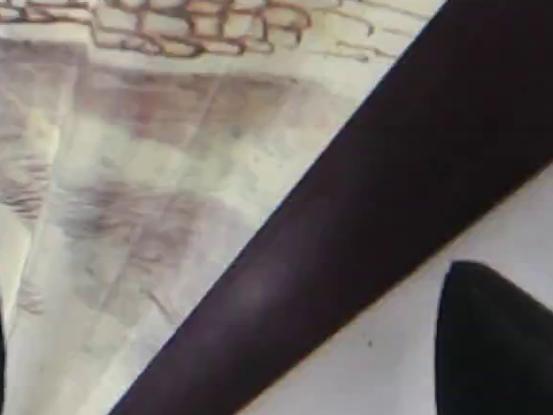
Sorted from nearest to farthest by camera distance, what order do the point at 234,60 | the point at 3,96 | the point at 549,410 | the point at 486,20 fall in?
the point at 549,410
the point at 486,20
the point at 234,60
the point at 3,96

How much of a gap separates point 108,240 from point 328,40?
0.06 metres

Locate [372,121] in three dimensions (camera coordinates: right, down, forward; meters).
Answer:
(0.014, -0.013, 0.133)

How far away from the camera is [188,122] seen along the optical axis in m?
0.15

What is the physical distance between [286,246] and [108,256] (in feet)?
0.13

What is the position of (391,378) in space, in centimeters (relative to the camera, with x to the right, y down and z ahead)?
(1.9, 2.9, 15.5)

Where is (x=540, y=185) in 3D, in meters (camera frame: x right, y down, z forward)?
(0.038, -0.003, 0.129)

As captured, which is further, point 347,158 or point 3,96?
point 3,96

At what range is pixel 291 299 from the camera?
0.15 m

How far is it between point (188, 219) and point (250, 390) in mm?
32

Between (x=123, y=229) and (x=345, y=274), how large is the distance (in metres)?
0.05

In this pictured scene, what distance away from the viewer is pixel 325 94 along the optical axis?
13.6cm

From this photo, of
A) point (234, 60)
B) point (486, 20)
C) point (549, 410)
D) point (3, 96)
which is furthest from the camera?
point (3, 96)

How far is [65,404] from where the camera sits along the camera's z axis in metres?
0.19

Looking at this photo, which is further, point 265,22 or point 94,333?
point 94,333

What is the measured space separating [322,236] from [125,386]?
0.189ft

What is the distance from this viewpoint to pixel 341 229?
0.461 feet

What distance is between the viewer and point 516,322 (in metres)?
0.10

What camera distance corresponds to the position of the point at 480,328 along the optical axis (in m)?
0.10

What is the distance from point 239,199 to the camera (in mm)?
149

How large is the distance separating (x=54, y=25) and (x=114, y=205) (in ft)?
0.12

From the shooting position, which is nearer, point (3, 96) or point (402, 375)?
point (402, 375)

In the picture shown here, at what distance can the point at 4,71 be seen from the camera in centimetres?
17.3
